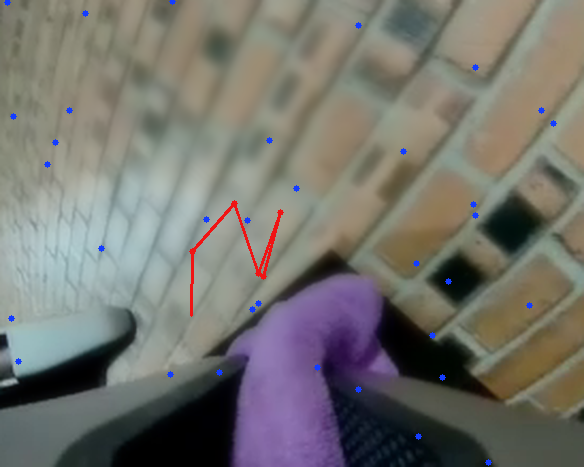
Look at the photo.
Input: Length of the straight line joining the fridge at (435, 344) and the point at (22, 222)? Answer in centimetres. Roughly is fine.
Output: 114 centimeters
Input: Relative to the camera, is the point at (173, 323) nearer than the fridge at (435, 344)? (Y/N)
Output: N
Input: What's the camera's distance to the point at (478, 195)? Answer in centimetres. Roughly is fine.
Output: 27 centimeters
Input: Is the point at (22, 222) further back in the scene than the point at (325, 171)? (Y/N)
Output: Y
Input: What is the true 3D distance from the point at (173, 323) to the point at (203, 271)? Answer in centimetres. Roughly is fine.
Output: 15 centimeters
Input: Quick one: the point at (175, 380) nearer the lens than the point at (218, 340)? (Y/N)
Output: Y
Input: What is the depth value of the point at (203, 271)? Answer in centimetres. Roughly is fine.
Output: 46 centimeters
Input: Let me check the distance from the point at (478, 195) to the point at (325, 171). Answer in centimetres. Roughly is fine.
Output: 15 centimeters
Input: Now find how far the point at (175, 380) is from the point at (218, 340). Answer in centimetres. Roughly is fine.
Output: 44 centimeters
